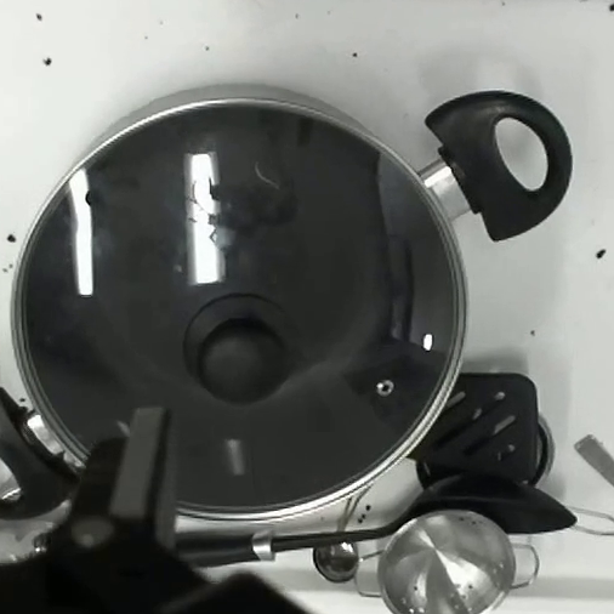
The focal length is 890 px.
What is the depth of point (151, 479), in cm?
13.1
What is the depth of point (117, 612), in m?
0.10
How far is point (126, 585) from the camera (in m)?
0.11
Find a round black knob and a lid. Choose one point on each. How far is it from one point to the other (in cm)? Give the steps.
Round black knob: pixel (243, 356), depth ≈ 44.3 cm
Lid: pixel (238, 293), depth ≈ 47.9 cm
Gap across the image ≈ 3.3 cm
Depth gap = 47.9 − 44.3 = 3.6 cm
Total distance = √(gap across the image² + depth gap²) = √(3.3² + 3.6²) = 4.9 cm
